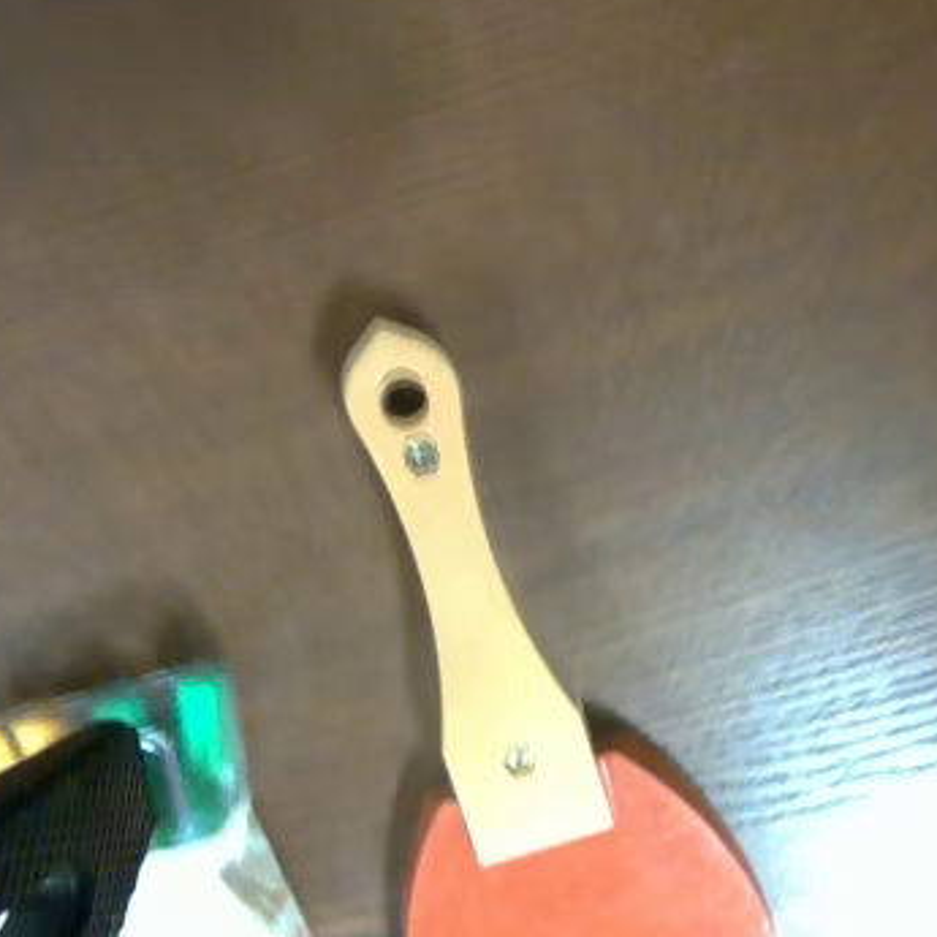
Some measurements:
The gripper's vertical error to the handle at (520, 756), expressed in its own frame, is 0.095 m down.
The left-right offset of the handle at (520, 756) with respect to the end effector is 0.011 m left.
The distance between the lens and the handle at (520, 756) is 0.226 m.
